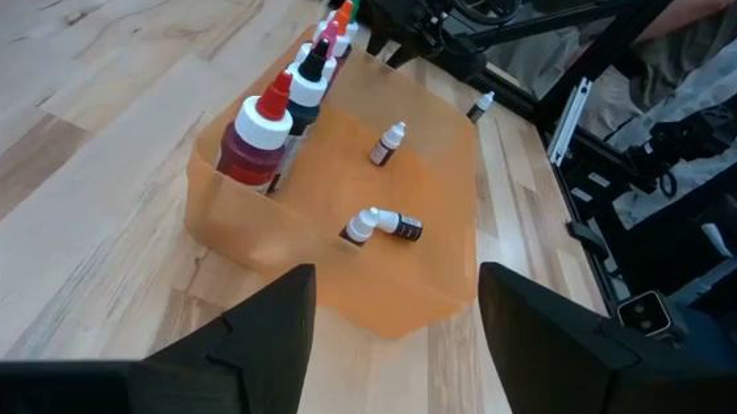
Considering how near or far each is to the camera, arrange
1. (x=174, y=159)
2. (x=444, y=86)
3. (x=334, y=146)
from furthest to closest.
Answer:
(x=444, y=86)
(x=334, y=146)
(x=174, y=159)

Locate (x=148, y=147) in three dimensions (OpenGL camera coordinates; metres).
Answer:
(-0.154, 0.041, -0.294)

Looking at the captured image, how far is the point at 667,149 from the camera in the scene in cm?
77.8

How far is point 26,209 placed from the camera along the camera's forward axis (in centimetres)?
22.4

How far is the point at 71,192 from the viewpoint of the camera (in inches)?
9.57

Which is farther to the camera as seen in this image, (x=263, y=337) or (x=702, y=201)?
(x=702, y=201)

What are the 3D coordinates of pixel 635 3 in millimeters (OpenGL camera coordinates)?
(388, 297, -623)

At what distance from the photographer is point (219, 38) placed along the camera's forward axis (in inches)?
17.00

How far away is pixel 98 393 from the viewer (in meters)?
0.034

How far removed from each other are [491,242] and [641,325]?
166 millimetres

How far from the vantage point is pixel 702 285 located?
53.32 inches

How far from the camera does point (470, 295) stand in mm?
254

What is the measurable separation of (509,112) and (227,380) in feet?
2.512

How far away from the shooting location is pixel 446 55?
17.31 inches

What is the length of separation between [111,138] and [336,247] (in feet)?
0.577

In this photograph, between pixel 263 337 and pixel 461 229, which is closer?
pixel 263 337

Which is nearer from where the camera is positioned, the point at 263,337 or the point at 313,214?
the point at 263,337

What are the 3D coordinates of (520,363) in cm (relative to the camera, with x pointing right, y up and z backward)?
(3.0, -3.1, -8.3)

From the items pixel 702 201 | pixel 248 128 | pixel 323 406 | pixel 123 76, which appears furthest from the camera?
pixel 702 201

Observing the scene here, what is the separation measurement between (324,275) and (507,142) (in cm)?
47.4

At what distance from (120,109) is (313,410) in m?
0.246

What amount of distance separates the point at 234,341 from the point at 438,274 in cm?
27.1

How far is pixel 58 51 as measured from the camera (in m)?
0.309
